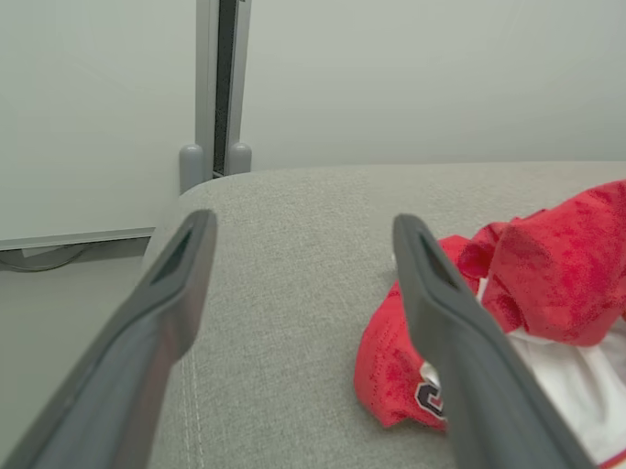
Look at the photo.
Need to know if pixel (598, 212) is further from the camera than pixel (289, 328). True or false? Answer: false
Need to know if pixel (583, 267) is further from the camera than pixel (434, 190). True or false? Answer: false
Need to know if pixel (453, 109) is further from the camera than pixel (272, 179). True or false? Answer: true
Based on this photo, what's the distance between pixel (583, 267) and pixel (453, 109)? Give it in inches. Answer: 28.0 inches
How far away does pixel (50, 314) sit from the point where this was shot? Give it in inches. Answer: 28.2 inches
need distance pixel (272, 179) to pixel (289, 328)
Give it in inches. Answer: 8.0 inches
